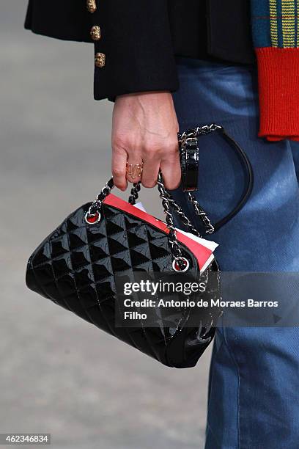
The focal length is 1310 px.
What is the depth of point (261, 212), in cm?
164.9
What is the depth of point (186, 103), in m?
1.65
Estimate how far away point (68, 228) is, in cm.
169.6
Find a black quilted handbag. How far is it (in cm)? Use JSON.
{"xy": [124, 252], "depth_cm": 165.7}
